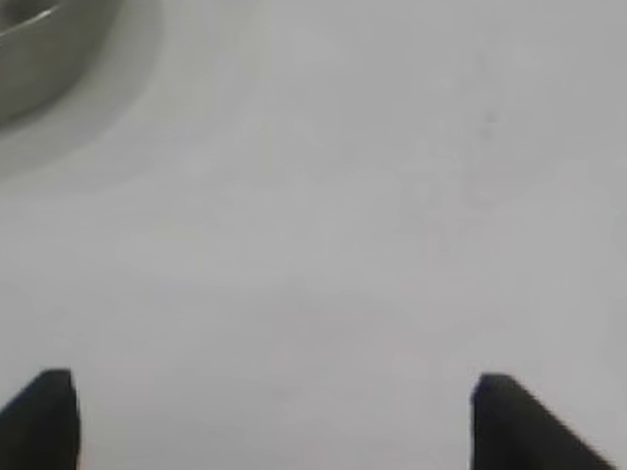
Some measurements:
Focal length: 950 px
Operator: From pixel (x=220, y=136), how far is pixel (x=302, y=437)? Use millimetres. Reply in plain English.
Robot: A string stretched from pixel (x=220, y=136) to pixel (x=302, y=437) would measure 163 millimetres.
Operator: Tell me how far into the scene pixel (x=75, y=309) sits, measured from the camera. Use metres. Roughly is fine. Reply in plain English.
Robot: Pixel (x=75, y=309) is at a depth of 0.40 metres.
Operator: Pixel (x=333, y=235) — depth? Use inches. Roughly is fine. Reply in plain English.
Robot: The estimated depth of pixel (x=333, y=235) from the camera is 17 inches.
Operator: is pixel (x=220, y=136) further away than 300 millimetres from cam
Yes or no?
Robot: Yes
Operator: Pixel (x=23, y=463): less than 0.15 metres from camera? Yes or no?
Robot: Yes
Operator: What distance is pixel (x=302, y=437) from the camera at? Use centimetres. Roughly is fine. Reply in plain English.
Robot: Relative to the camera, pixel (x=302, y=437) sits at a depth of 37 centimetres.
